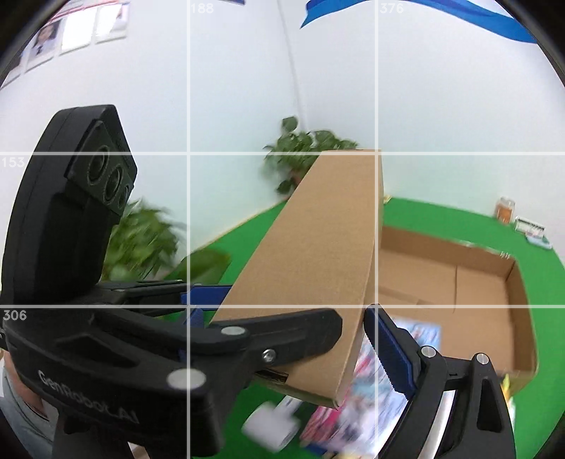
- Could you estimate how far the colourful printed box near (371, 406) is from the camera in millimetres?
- 181 mm.
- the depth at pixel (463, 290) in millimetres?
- 376 mm.
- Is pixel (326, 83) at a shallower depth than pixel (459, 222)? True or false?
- False.
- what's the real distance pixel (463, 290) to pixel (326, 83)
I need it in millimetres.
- 1085 mm.
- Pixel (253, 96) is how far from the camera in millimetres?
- 803 mm.
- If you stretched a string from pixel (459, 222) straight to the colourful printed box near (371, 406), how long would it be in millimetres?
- 821 mm.
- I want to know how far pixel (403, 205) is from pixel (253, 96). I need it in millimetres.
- 828 mm.
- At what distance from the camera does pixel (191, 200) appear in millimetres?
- 750 mm.
